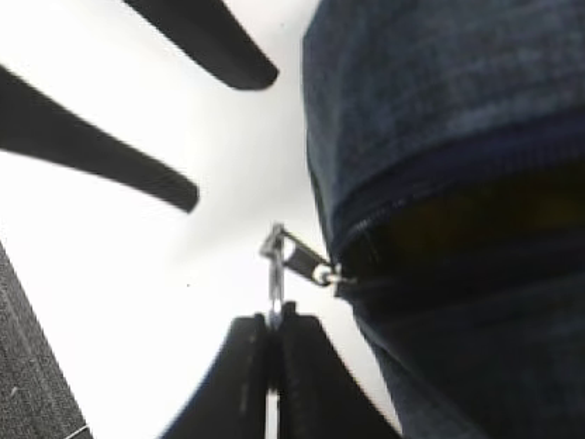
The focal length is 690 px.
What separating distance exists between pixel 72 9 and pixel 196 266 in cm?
16.9

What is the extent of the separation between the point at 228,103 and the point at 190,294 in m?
0.093

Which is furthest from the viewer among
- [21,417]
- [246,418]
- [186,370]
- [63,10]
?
[21,417]

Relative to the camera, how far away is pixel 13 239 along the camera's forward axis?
1.007 feet

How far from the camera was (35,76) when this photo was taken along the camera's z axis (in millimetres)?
347

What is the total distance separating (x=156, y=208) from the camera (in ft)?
0.990

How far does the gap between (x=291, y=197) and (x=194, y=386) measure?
0.283 feet

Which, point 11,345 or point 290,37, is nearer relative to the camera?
point 290,37

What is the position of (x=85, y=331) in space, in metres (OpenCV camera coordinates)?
(-0.085, 0.046, 0.283)

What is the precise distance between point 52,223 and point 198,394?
23.9cm

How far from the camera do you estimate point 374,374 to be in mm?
256

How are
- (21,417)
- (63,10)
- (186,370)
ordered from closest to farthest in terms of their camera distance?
(186,370) < (63,10) < (21,417)

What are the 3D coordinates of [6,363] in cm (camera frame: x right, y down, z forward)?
(-48.8, 24.6, 117.7)

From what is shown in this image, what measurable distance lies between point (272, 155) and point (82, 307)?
0.338ft

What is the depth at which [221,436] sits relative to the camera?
0.080 meters

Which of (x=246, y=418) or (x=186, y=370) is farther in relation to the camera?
(x=186, y=370)

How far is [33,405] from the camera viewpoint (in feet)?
3.748

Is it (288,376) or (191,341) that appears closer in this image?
(288,376)

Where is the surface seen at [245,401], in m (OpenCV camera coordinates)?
(-0.006, 0.023, 0.088)

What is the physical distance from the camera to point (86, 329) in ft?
0.929

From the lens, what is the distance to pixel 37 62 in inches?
13.81

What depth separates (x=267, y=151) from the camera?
30.3 centimetres

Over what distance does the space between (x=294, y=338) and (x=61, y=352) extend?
0.662ft
